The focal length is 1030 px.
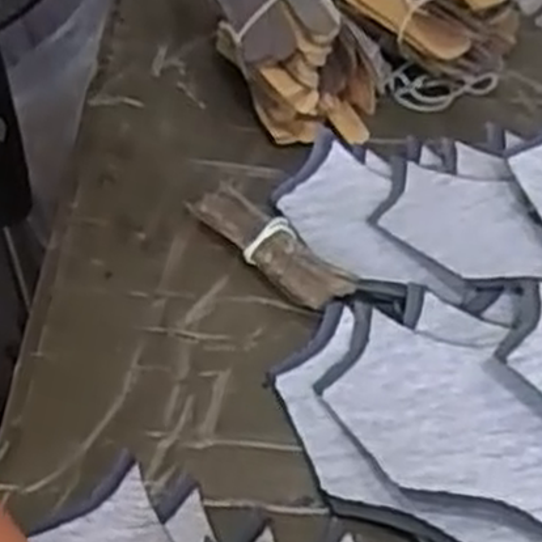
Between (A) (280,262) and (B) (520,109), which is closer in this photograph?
(A) (280,262)

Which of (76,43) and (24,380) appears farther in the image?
(76,43)

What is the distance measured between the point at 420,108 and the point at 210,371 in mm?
238

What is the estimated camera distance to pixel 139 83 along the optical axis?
2.006 ft

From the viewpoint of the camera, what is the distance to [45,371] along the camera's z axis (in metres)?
0.458

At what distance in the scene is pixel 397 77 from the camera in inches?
24.26

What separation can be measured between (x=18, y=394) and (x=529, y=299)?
231 mm

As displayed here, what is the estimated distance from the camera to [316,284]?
0.479 metres

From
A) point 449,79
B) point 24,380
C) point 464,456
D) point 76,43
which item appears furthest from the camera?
point 76,43

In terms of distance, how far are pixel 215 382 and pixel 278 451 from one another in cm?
4.4

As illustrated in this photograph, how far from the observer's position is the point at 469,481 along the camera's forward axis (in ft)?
1.323

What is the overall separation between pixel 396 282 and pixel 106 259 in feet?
0.466

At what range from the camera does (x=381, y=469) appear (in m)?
0.415

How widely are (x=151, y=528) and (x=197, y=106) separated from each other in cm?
28.6

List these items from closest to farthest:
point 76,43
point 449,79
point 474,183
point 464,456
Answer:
1. point 464,456
2. point 474,183
3. point 449,79
4. point 76,43

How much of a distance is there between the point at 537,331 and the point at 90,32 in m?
0.506

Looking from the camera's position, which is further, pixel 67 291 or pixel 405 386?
pixel 67 291

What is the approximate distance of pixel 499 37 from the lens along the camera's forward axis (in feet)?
1.984

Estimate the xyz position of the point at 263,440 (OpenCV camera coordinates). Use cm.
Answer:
(-0.3, 7.2, 43.9)

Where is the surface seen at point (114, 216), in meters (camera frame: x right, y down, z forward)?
(-0.081, -0.028, 0.528)

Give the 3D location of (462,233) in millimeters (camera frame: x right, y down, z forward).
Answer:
(93, -18, 508)

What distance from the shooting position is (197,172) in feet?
1.836

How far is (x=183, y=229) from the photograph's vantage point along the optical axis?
1.719 ft
